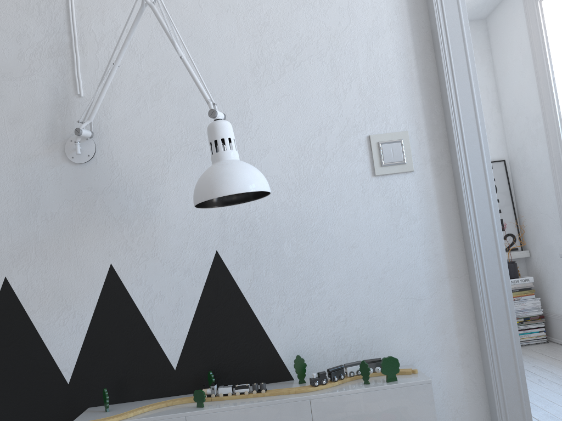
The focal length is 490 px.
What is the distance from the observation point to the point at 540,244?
4076 mm

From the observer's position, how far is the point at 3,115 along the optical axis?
1.50 metres

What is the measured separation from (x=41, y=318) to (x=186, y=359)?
449 mm

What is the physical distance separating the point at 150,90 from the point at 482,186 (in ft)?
3.47

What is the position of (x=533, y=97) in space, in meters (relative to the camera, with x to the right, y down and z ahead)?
(2.03, -0.94, 3.91)

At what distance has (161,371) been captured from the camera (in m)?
1.45

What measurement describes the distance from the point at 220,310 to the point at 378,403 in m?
0.52

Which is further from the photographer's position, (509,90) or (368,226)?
(509,90)

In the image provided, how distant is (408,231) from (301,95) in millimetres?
536

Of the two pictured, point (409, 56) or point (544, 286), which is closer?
point (409, 56)

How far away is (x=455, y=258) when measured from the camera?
4.90 ft

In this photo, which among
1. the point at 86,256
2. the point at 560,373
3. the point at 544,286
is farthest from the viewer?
the point at 544,286

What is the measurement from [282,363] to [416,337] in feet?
1.35

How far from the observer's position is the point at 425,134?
1.52 m

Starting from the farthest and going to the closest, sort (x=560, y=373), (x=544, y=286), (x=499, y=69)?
(x=499, y=69) → (x=544, y=286) → (x=560, y=373)

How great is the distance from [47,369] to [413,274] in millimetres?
1130

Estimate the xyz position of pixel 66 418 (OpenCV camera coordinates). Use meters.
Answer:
(-0.63, 0.60, 1.43)

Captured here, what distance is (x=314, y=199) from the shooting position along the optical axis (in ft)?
4.92

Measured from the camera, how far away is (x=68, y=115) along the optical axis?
4.93 ft

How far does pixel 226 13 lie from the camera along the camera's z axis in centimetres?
154

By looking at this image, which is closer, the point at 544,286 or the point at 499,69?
the point at 544,286

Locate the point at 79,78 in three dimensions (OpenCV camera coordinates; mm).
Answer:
(-623, -421, 1507)

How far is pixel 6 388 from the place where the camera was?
143 centimetres
